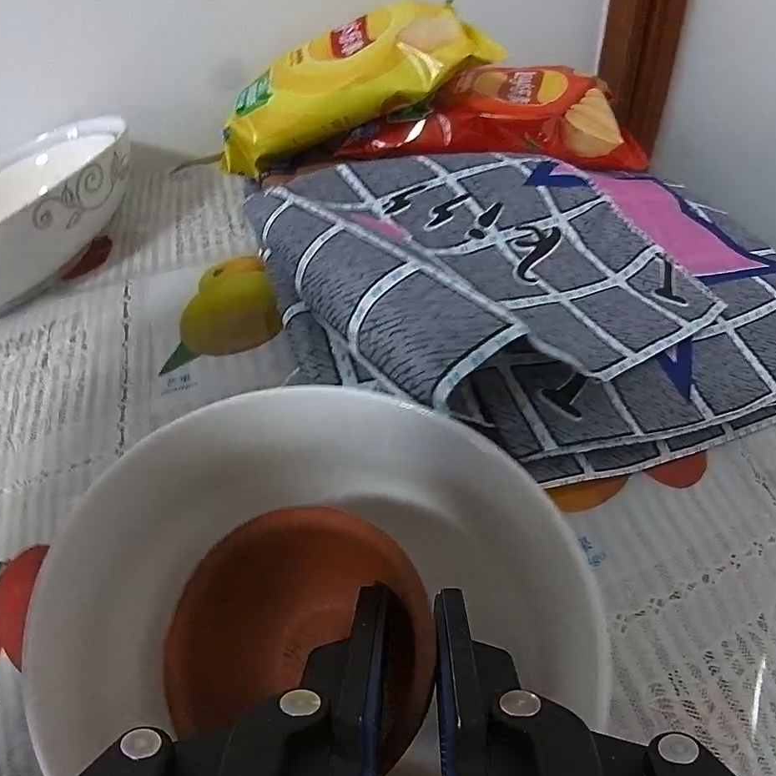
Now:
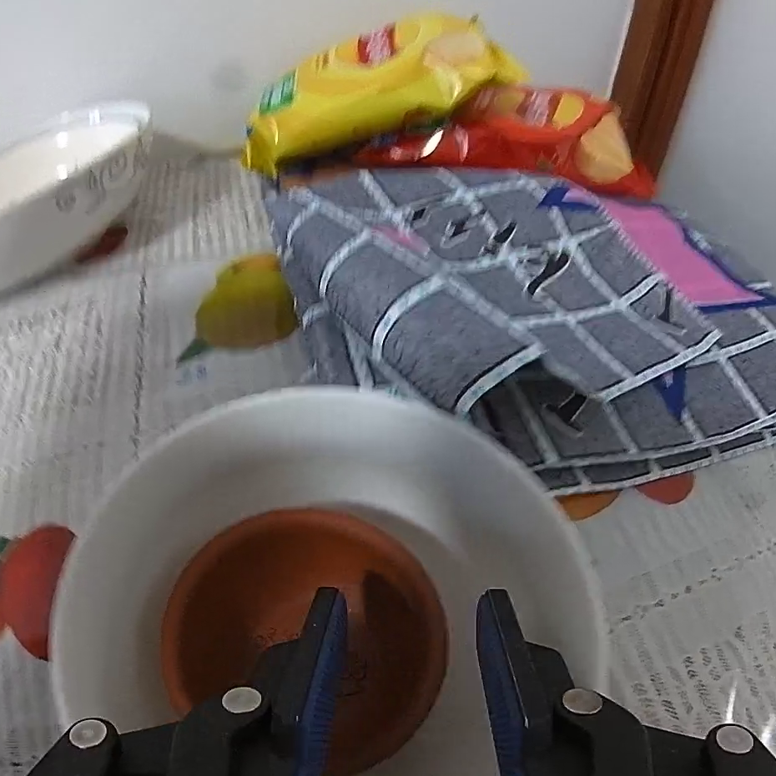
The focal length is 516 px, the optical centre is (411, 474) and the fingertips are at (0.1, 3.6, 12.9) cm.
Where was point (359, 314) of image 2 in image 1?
[332, 307]
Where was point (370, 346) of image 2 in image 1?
[345, 339]
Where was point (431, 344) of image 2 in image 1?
[405, 331]
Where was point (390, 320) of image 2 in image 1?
[364, 310]
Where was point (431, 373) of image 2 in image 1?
[406, 362]
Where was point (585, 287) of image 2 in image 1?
[578, 265]
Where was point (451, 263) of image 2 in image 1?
[435, 250]
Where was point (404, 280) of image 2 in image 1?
[378, 268]
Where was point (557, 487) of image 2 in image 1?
[559, 477]
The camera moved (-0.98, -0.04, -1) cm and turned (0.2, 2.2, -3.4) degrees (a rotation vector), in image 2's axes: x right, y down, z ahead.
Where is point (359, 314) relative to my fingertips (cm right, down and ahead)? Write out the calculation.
In image 1: (332, 307)
Lens distortion: small
With the camera's turn undone = (332, 307) rotated by (-0.2, -2.2, 3.4) degrees = (322, 303)
Shift in x = 322 − 359 = -37 px
Pixels from centre = 322 − 411 = -89 px
Depth = (focal length × move right − pixels from centre × move ahead) / shift = (516 × (-0.98) − (-89) × (-1)) / (-37) = (-505.68 − 89) / (-37) = -594.68 / (-37) = 16.1 cm
Right of the camera ≈ -1.7 cm
Down from the camera ≈ -5.2 cm
Offset = (right, down, depth) − fingertips = (-1.7, -5.2, 16.1) − (0.1, 3.6, 12.9) = (-1.8, -8.8, 3.2) cm
Between the fingers? no
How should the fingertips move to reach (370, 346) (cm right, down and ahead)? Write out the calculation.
In image 1: (345, 339)
Lens distortion: small
With the camera's turn undone = (345, 339) rotated by (-0.2, -2.2, 3.4) degrees = (333, 336)
Shift in x = 333 − 370 = -37 px
Pixels from centre = 333 − 411 = -78 px
Depth = (focal length × move right − pixels from centre × move ahead) / shift = (516 × (-0.98) − (-78) × (-1)) / (-37) = (-505.68 − 78) / (-37) = -583.68 / (-37) = 15.8 cm
Right of the camera = (x − centre x) × depth / focal length = (370 − 411) × 15.8 / 516 = -1.3 cm
Down from the camera = (y − centre y) × depth / focal length = (346 − 474) × 15.8 / 516 = -3.9 cm
Offset = (right, down, depth) − fingertips = (-1.3, -3.9, 15.8) − (0.1, 3.6, 12.9) = (-1.4, -7.5, 2.9) cm
Between the fingers? no
